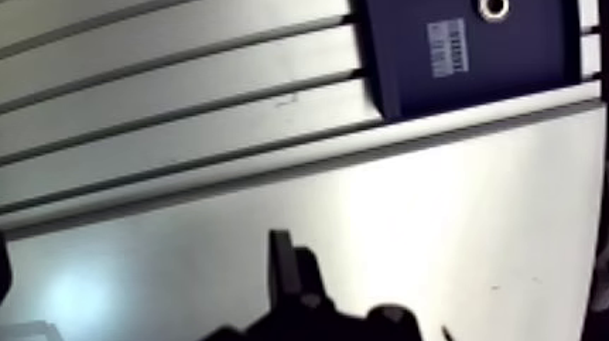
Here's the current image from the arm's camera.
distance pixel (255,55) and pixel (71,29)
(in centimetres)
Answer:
I get 16.4 centimetres.
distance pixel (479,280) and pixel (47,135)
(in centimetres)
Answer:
I get 47.9 centimetres.
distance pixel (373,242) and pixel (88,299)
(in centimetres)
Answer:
I get 30.2 centimetres.
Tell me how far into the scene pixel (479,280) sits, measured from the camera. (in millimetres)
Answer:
The camera is 582 millimetres from pixel (479,280).
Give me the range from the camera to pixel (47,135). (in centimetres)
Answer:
Somewhere near 46.0 centimetres.
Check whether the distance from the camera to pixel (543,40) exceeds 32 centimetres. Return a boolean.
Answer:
True
